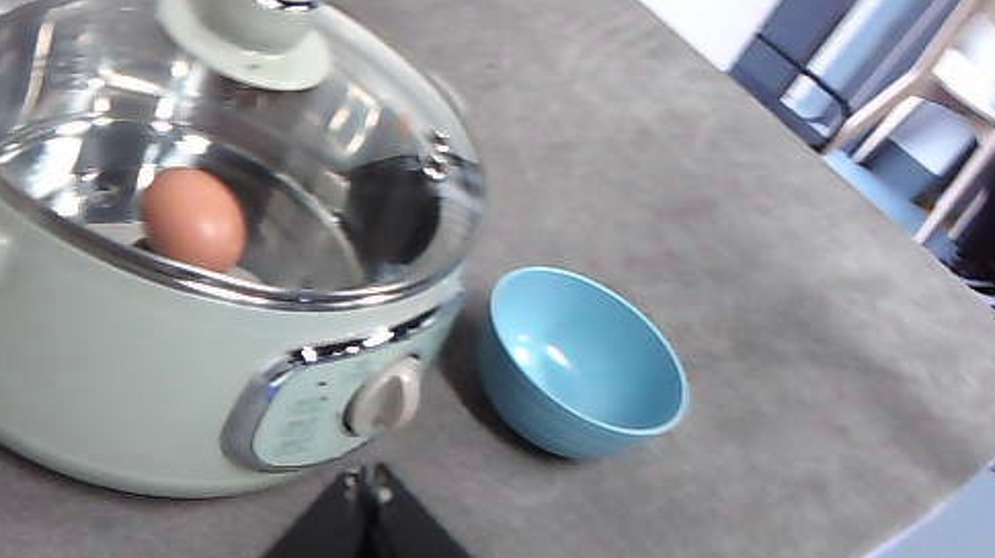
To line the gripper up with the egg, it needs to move 7.8 centimetres left.
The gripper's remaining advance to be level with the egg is 29.3 centimetres.
